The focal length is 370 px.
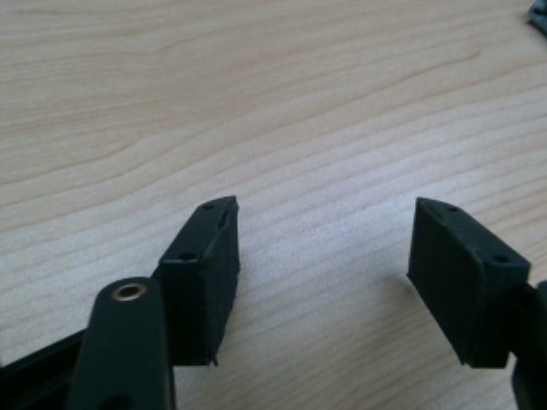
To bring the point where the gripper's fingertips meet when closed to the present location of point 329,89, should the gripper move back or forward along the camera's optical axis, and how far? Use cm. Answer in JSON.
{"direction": "forward", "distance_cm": 3.9}

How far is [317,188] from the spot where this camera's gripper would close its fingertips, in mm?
18

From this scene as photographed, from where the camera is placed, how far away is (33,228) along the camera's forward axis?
0.380ft

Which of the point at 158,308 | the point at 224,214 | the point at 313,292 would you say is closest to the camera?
the point at 158,308

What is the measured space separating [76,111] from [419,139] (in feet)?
0.428

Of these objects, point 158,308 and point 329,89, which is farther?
point 329,89

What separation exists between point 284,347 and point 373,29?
0.495 feet

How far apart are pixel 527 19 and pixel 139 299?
0.226 metres

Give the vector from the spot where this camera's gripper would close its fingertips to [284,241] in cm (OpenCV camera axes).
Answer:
(-1.1, 0.4, 0.2)

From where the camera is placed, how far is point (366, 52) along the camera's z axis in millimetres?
166

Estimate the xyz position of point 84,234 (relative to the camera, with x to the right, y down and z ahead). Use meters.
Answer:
(-0.057, 0.009, 0.115)

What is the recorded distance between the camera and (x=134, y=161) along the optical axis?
130mm

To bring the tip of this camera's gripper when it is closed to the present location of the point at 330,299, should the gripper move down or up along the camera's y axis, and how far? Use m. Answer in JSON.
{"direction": "down", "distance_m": 0.020}

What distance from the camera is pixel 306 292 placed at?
10.7 centimetres

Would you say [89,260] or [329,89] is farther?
[329,89]

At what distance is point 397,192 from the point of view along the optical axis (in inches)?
4.97

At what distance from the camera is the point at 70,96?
14.6 centimetres

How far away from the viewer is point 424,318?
103mm

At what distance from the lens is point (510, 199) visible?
0.413 ft

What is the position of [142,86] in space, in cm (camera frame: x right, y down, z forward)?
(-5.2, -4.7, 15.0)

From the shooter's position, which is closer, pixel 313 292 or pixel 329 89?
pixel 313 292

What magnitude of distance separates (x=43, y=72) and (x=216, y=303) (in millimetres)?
135

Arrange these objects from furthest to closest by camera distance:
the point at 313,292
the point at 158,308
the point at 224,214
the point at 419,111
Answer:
the point at 419,111 > the point at 313,292 > the point at 224,214 > the point at 158,308

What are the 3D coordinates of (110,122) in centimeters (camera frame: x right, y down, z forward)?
(-6.0, -3.1, 14.0)

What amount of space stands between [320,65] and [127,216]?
3.98 inches

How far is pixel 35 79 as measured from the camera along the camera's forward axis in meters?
0.150

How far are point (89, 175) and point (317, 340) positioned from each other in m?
0.091
